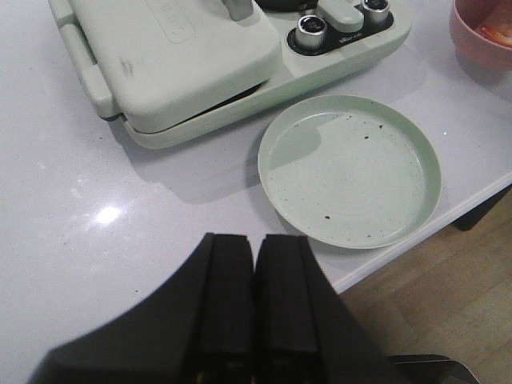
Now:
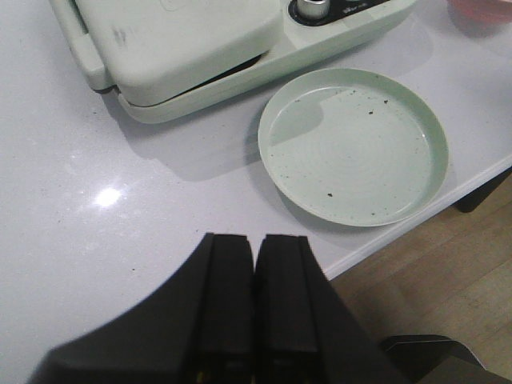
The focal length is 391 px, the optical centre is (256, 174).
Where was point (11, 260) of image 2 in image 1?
[18, 282]
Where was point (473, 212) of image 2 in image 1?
[471, 230]
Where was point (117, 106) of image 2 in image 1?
[122, 131]
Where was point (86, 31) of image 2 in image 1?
[95, 62]
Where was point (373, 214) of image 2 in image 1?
[369, 236]
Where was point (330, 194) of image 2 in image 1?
[327, 217]
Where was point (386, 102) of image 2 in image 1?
[380, 126]
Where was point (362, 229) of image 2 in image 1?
[359, 251]
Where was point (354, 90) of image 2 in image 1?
[350, 115]
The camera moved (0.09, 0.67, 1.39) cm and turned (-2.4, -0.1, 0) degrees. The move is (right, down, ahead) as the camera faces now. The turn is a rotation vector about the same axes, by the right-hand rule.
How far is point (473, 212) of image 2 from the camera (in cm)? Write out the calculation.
Match in image 1: (471, 230)
Lens distortion: small
Without the rotation = (471, 230) rotated by (2.4, 0.1, 0) degrees = (471, 213)
Disparity in x = 471 - 473 = -2 px, too small to triangulate
Estimated depth ≈ 123.1 cm
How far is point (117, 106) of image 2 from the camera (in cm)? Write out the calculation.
Match in image 1: (122, 131)
Lens distortion: small
Without the rotation = (122, 131) rotated by (2.4, 0.1, 0) degrees = (122, 114)
Disparity in y = 114 - 106 = 8 px, too small to triangulate
Estimated depth ≈ 42.7 cm
